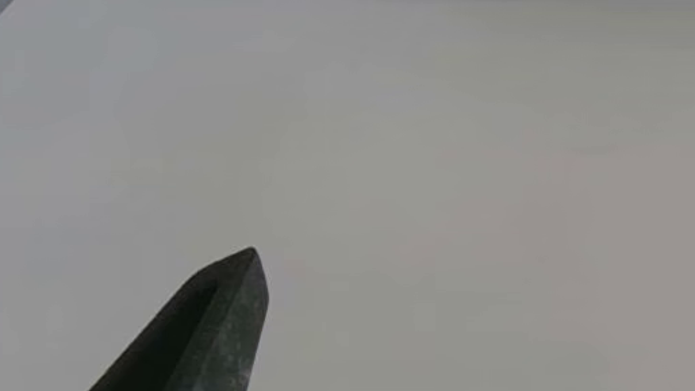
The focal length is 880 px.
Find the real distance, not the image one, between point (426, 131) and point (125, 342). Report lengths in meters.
~0.135 m
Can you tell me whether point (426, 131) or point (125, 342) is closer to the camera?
Point (125, 342)
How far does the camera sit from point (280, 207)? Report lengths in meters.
~0.308 m
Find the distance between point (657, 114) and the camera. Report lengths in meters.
~0.322 m
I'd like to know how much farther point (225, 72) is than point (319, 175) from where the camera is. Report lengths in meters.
~0.073 m
